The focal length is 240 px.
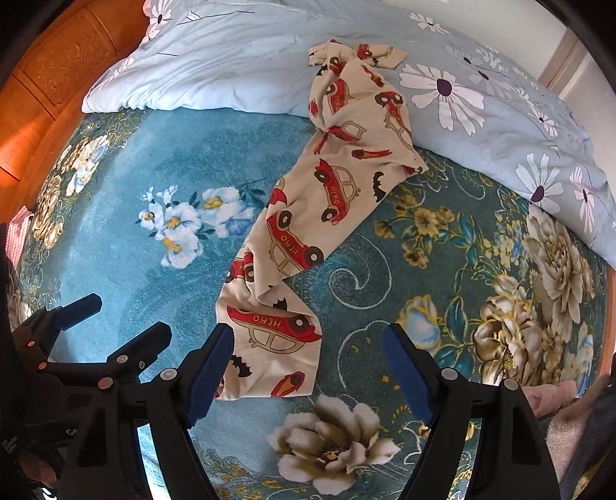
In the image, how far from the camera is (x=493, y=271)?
0.27 m

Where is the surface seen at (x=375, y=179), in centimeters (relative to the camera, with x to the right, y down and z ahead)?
(9.2, -11.1, 28.8)

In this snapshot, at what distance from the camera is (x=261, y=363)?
246 millimetres

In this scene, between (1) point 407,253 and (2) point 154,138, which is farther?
(2) point 154,138

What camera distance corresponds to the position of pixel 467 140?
0.932 ft

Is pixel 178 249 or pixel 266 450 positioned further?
pixel 178 249

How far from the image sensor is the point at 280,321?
0.26 meters

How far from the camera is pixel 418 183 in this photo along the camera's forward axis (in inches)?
12.19

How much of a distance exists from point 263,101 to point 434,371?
1.429 ft

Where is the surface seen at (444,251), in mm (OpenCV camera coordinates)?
(187, -17, 282)

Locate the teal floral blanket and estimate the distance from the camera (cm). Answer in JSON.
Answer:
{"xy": [116, 239], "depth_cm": 32.3}

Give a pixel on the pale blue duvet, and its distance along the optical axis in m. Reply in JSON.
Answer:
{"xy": [239, 65], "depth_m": 0.344}

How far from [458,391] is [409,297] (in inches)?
8.71

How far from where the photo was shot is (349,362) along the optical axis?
25.7 centimetres

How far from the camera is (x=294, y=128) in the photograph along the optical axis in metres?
0.35

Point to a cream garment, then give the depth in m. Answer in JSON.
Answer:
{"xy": [308, 215], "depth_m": 0.296}

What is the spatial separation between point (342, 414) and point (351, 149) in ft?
1.16

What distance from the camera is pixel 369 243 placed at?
0.29m

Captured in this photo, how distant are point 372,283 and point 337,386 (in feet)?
0.43
